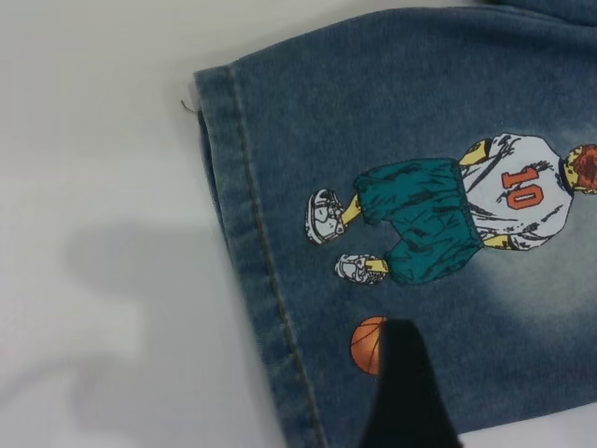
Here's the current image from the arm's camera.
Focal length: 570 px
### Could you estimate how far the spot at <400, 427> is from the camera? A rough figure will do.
Roughly 9 centimetres from the viewpoint.

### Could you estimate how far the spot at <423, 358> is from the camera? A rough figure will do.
Roughly 11 centimetres from the viewpoint.

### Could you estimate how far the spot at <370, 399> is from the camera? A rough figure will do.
Roughly 21 centimetres from the viewpoint.

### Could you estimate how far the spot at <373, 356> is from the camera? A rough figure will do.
Roughly 21 centimetres from the viewpoint.

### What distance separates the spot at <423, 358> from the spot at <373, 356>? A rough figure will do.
Around 10 centimetres, point to point.

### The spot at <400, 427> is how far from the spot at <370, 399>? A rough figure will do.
Approximately 13 centimetres.

